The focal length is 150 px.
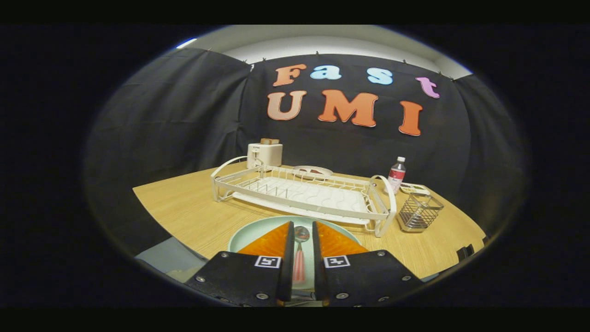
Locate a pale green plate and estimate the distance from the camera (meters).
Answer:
[258,230], 0.244 meters

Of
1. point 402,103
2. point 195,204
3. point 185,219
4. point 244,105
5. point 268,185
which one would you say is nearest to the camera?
point 185,219

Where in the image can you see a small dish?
(312, 171)

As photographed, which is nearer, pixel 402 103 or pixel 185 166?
pixel 402 103

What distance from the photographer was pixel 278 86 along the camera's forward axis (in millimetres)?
854

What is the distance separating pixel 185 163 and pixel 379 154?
1.211 metres

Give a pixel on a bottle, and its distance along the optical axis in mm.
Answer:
(397, 174), 477 mm

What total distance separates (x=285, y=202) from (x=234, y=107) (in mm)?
1025

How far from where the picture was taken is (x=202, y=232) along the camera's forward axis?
0.243 metres

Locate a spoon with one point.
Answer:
(300, 249)

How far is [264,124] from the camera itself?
0.949 metres

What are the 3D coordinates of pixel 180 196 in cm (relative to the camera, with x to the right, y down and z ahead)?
(-38.9, 9.2, 37.6)

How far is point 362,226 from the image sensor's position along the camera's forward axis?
31.5 cm

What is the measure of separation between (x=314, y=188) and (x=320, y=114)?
1.755 feet

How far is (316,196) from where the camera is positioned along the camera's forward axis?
1.544ft

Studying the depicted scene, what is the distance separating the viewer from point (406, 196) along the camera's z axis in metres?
0.502

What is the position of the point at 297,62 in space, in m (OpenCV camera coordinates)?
(-0.011, -0.854, 0.768)

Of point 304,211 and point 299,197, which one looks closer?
point 304,211

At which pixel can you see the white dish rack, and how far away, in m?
(299,195), 0.470 m

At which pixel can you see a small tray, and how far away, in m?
[413,187], 0.575 m

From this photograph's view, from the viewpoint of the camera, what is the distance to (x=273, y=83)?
0.861 meters

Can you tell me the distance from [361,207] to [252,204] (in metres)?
0.308

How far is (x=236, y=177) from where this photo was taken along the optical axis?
1.411ft
